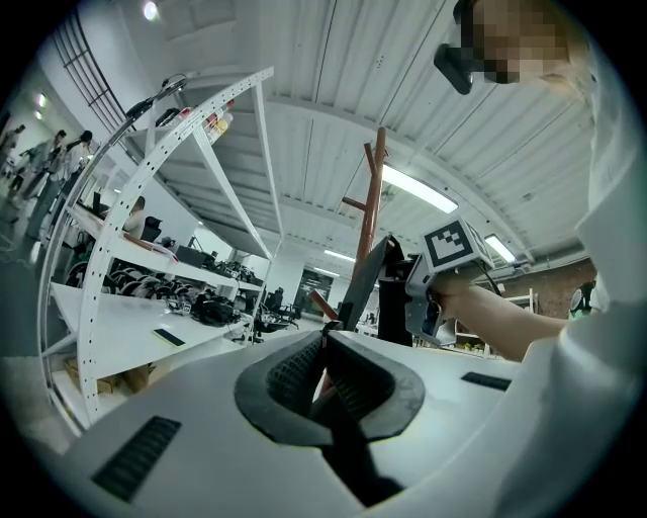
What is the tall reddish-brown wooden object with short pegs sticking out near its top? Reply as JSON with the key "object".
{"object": "coat rack"}

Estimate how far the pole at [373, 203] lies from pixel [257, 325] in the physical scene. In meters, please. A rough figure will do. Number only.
2.6

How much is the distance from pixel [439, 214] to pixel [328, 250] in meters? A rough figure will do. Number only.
3.0

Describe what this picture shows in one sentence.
A fisheye view of a large, bright indoor workspace, with a black gripper in front, white metal shelving on the left, and a person on the right holding a device with a black-and-white square marker.

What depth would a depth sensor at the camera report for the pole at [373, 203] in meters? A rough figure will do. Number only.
0.4

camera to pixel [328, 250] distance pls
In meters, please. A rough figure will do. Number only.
4.5

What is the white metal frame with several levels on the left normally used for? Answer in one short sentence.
It is normally used for storing things on its shelves.

